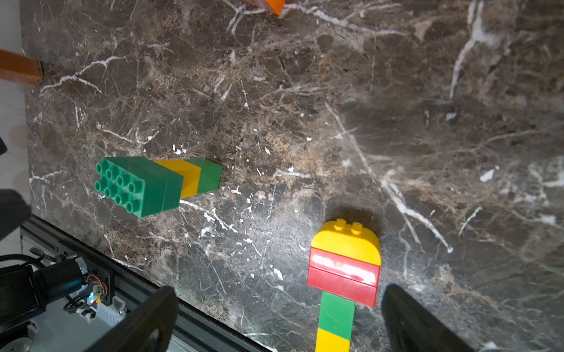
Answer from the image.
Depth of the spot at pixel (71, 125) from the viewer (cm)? roughly 41.9 cm
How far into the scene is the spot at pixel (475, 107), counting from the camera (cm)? roughly 17.8 cm
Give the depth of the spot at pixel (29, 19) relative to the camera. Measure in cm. roughly 44.7 cm
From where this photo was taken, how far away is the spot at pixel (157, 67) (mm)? roughly 315 mm
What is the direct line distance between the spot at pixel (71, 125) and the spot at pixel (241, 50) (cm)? roughly 40.7 cm
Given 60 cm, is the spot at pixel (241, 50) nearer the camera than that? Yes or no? yes
